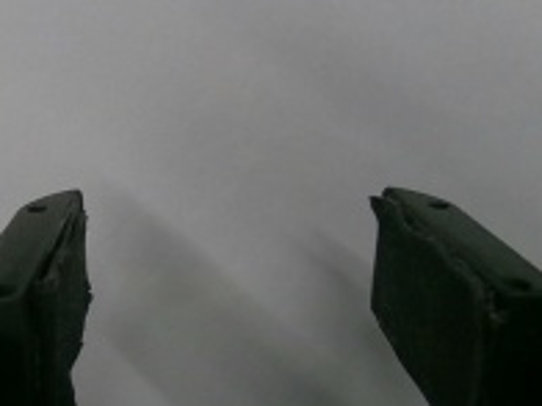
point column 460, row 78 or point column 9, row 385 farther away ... Point column 460, row 78.
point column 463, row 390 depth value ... 3 inches.
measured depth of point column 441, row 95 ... 5 inches.
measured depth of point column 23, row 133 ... 5 inches.
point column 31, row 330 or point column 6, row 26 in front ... Point column 31, row 330.
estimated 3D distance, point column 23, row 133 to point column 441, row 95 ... 3 inches.
